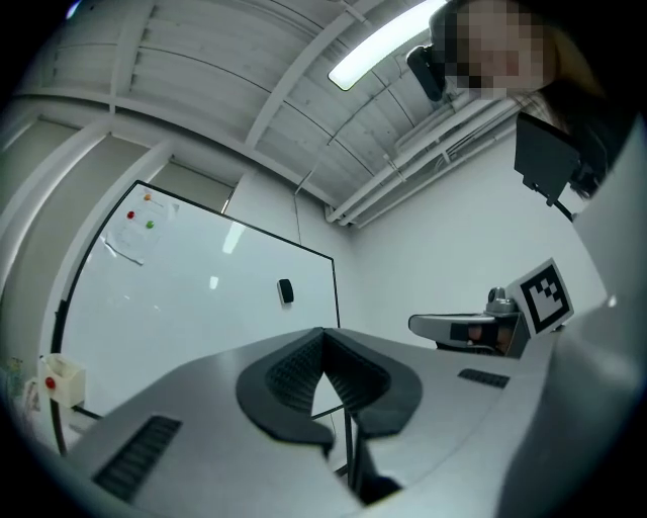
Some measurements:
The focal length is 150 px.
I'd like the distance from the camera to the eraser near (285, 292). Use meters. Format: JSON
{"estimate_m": 0.673}

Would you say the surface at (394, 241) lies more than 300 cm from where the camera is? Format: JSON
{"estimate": false}

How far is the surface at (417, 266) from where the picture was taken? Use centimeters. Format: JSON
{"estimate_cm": 140.9}

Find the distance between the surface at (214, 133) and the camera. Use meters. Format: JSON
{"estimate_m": 0.977}

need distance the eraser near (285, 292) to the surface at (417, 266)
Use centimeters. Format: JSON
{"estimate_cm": 134.7}

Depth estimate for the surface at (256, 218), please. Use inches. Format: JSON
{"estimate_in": 45.9}

